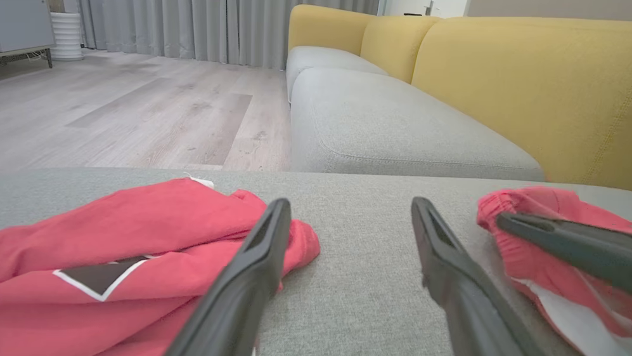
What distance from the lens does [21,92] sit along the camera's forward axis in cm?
179.7

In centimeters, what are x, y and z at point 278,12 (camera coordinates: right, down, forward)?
(-38.0, -172.3, 328.8)

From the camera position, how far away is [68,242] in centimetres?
18.8

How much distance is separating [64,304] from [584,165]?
34.51 inches

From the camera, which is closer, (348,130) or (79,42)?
(348,130)

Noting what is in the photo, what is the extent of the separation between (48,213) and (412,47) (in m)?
1.642

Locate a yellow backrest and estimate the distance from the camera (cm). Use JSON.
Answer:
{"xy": [565, 87], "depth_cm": 68.0}

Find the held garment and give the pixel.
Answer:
[545, 200]

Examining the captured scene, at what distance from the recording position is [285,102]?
219.9 centimetres

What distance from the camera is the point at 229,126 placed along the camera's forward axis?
64.98 inches

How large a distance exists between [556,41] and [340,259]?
0.868 metres

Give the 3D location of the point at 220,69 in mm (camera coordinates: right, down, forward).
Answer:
(-898, -1031, 3062)

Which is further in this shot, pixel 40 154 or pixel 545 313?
pixel 40 154

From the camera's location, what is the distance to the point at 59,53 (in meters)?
2.585

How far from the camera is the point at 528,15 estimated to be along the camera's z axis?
1200 millimetres

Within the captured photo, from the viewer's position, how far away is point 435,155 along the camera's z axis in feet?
2.057

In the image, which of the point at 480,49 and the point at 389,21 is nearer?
the point at 480,49

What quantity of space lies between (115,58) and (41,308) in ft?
11.264

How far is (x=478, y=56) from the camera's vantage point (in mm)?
1031
